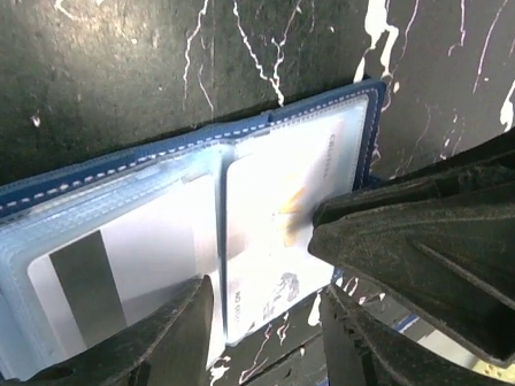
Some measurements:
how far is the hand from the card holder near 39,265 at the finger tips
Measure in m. about 0.069 meters
